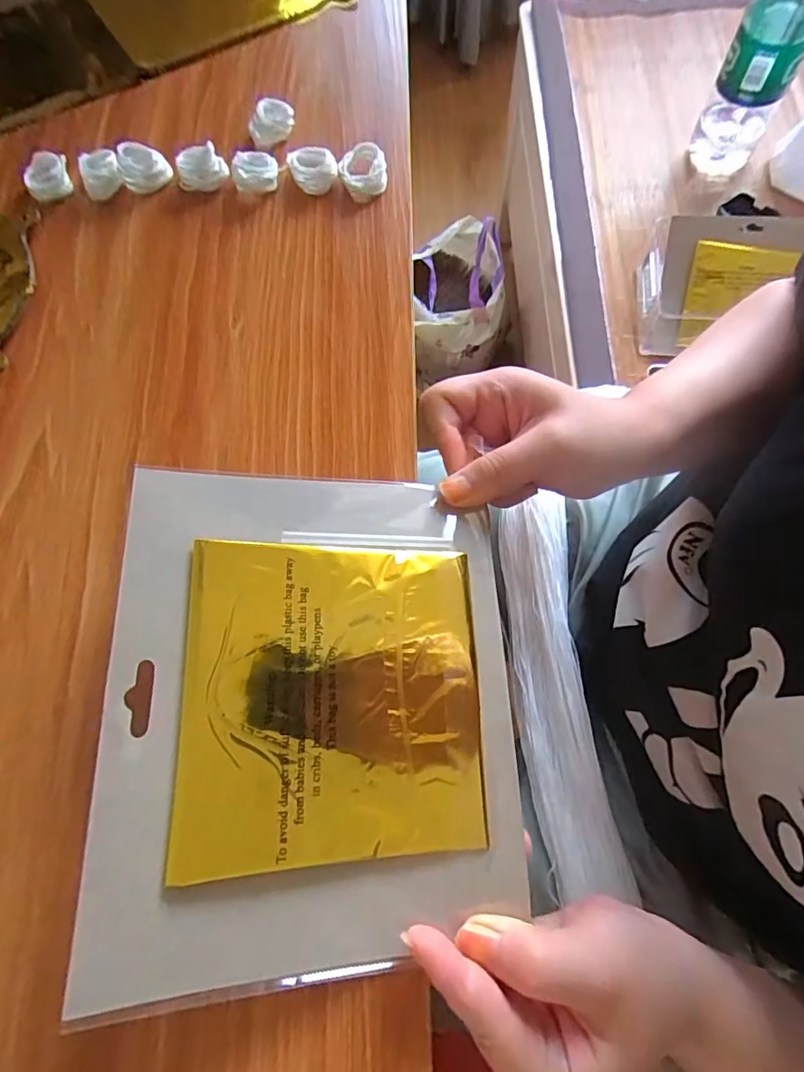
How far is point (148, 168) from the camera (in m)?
0.314
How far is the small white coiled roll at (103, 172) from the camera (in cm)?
32.2
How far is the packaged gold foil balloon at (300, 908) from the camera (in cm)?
21.8
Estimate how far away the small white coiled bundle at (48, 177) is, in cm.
32.3
